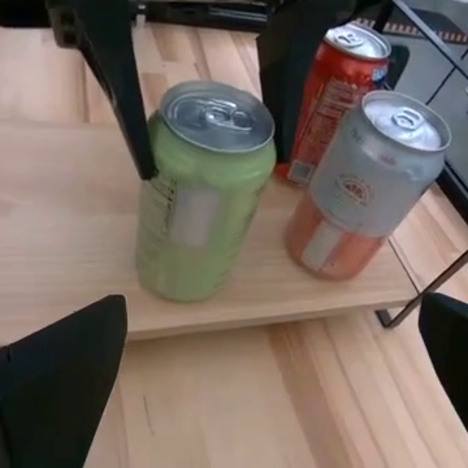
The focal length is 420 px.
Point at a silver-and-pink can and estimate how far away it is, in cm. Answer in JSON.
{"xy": [365, 195], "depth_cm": 24.7}
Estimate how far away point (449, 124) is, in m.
2.342
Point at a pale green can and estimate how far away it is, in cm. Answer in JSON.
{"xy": [204, 195], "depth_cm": 20.1}
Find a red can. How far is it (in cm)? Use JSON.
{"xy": [336, 83], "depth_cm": 29.2}
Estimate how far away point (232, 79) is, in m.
0.548
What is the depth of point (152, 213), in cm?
22.3
